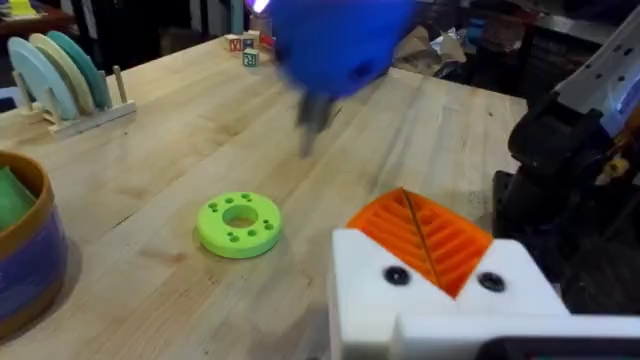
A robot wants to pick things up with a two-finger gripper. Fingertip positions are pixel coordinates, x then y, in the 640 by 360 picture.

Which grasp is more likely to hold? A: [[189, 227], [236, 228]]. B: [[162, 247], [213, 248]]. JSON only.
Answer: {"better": "A", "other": "finger_hits_object"}

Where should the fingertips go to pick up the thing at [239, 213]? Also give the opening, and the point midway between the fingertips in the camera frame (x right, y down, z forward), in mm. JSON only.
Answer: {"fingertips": [[235, 276], [238, 222]], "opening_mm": 75, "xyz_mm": [-82, 65, 371]}

